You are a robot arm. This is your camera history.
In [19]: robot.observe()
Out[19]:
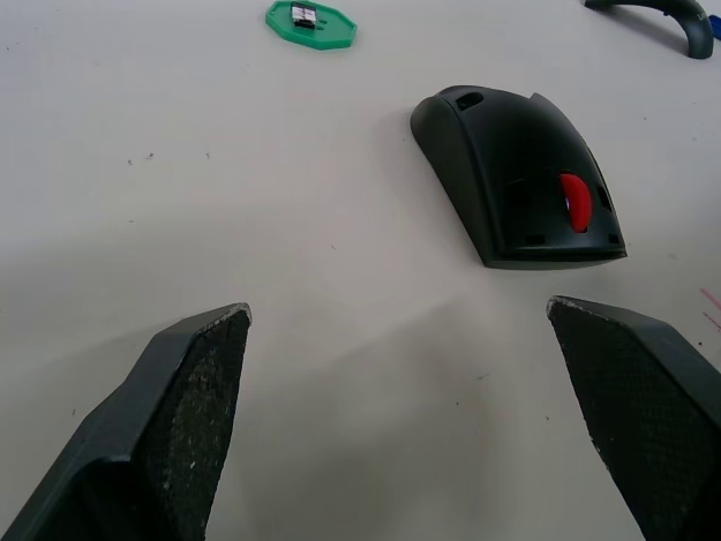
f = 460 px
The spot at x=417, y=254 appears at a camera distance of 14.4 cm.
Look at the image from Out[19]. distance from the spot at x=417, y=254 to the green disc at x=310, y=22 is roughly 14.2 cm
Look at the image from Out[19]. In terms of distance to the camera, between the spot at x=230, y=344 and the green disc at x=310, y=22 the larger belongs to the green disc at x=310, y=22.
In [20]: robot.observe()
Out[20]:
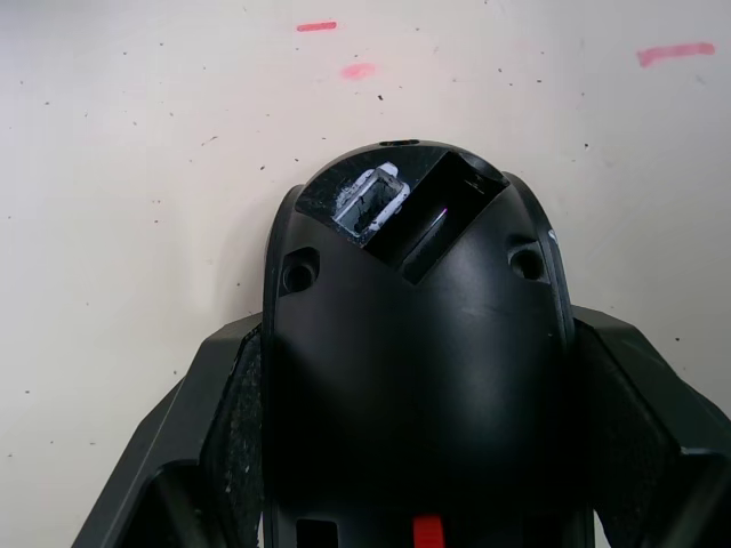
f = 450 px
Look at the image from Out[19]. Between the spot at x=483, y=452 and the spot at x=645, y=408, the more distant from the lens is the spot at x=483, y=452.
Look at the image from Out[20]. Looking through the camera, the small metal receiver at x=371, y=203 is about 8.8 cm away.
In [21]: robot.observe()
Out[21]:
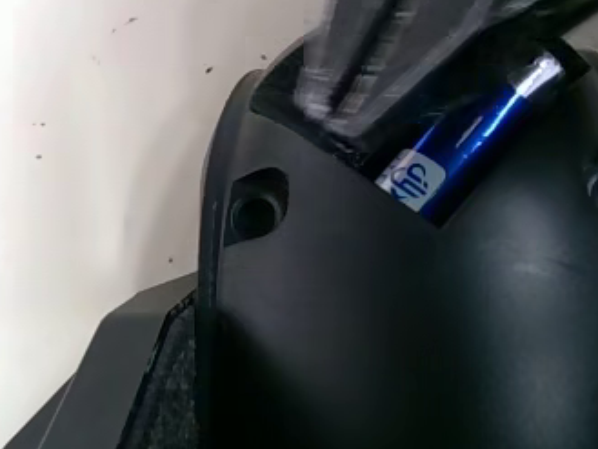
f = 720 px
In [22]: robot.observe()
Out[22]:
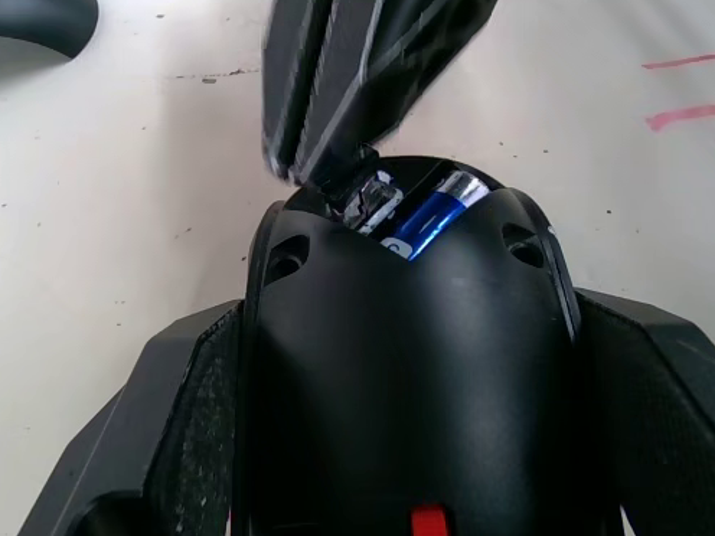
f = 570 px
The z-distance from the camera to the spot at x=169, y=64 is 16.4 cm.
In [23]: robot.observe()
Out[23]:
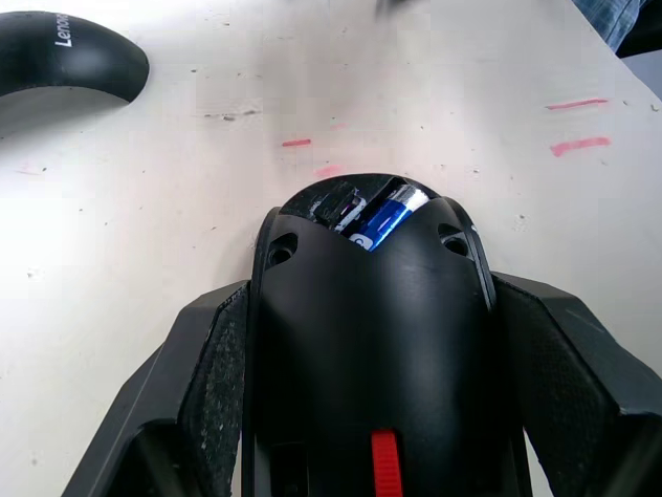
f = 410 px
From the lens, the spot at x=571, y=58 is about 16.7 cm away.
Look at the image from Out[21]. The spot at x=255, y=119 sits 8.5 cm from the camera.
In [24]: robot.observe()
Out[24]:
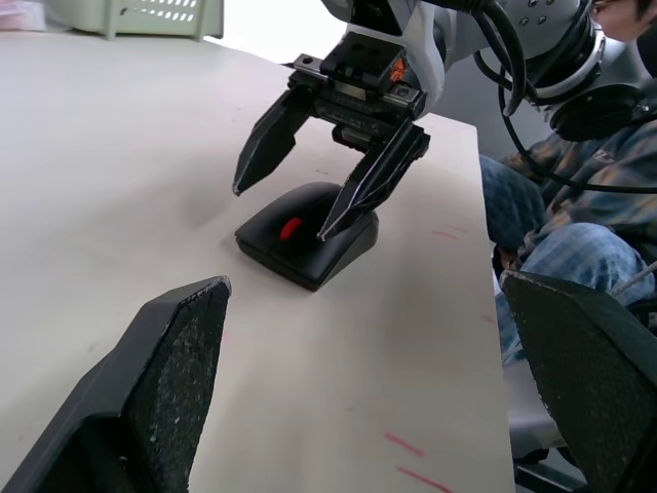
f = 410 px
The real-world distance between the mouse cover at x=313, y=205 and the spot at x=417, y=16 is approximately 11.6 cm.
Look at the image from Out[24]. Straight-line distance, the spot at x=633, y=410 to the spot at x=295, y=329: 14.4 cm.
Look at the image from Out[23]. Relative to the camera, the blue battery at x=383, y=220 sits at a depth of 10.0 cm.
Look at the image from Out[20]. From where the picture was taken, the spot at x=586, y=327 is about 7.9 cm away.
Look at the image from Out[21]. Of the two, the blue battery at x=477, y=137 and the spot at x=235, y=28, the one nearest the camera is the blue battery at x=477, y=137.
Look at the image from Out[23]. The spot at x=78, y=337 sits 11.4 cm from the camera.
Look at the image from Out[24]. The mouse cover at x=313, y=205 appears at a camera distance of 25.2 cm.
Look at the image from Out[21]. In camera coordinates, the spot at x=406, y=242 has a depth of 7.9 cm.
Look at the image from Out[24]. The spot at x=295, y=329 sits 19.0 cm from the camera.
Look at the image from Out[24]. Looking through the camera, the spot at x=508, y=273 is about 10.4 cm away.
